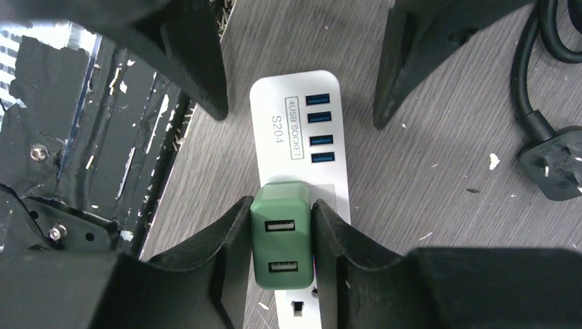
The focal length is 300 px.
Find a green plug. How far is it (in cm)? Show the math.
Position in the image: (279, 207)
Edges: (252, 237), (310, 234)
Size in pixels = √((310 - 252)² + (237 - 234)²) = 58 px
Physical size ≈ 2.4 cm
Distance = focal length × physical size / size in pixels = 300 × 2.4 / 58 = 12.4 cm
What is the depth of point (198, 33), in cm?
13.6
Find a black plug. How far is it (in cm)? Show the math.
Position in the image: (550, 157)
Edges: (550, 125), (550, 199)
Size in pixels = 199 - 125 = 74 px
Physical size ≈ 4.3 cm
Distance = focal length × physical size / size in pixels = 300 × 4.3 / 74 = 17.4 cm
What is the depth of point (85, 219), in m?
0.20
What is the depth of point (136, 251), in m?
0.21
